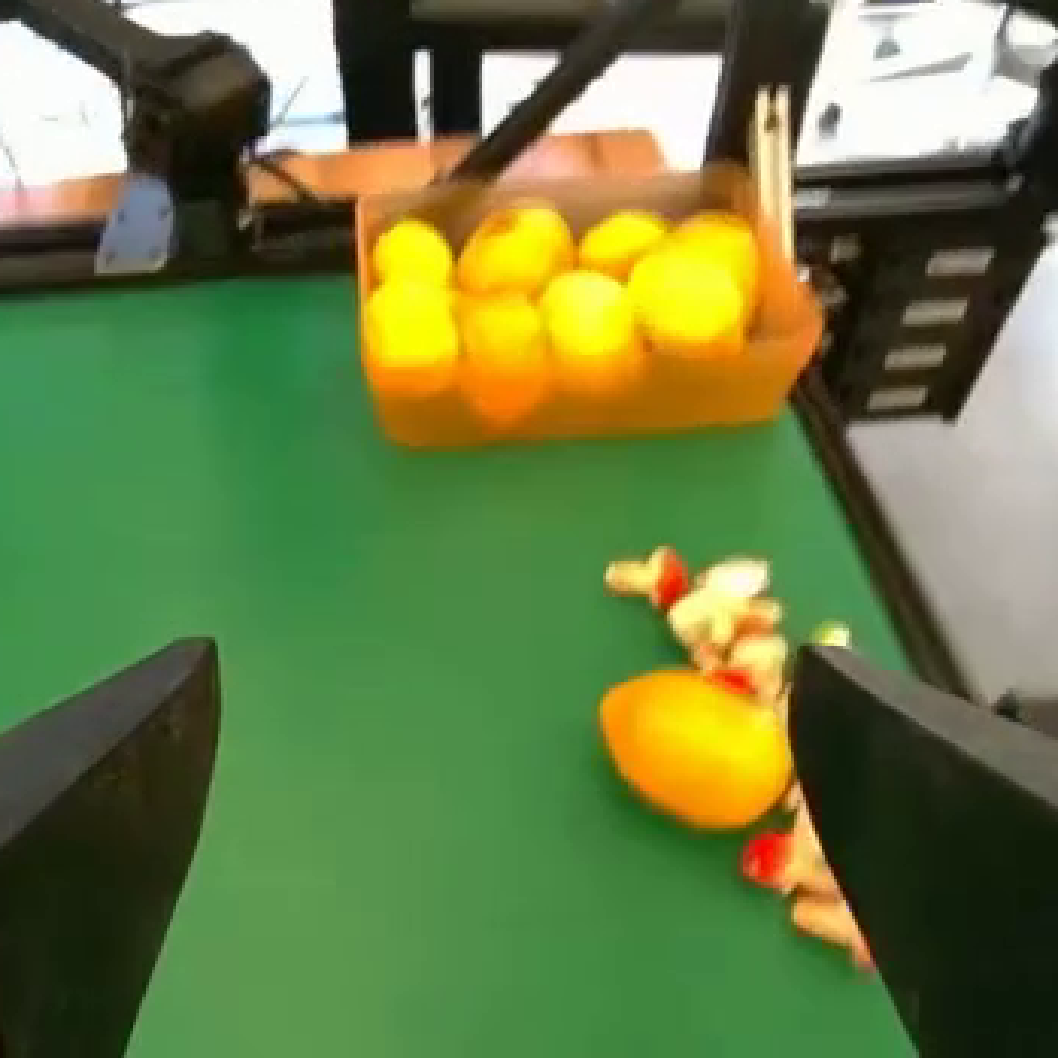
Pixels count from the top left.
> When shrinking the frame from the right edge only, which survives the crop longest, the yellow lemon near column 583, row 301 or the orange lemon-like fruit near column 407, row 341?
The orange lemon-like fruit.
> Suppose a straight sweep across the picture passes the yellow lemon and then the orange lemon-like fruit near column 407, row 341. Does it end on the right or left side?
Left.
